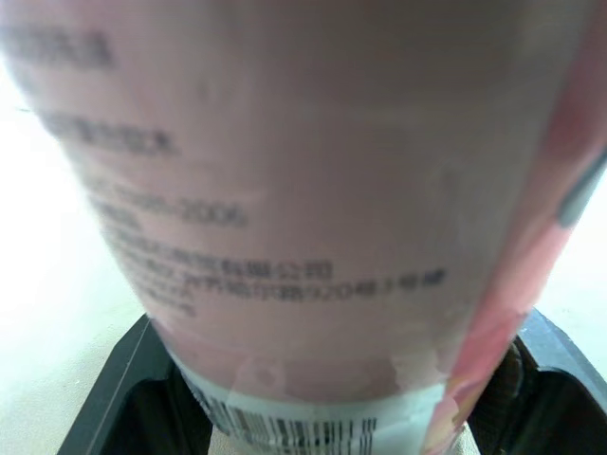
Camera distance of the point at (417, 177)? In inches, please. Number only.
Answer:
1.6
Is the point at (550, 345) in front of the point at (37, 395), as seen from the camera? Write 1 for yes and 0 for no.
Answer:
1
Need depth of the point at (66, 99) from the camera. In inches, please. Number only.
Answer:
1.7
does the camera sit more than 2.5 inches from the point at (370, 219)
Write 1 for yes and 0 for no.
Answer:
0
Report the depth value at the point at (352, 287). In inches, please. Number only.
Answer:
1.9
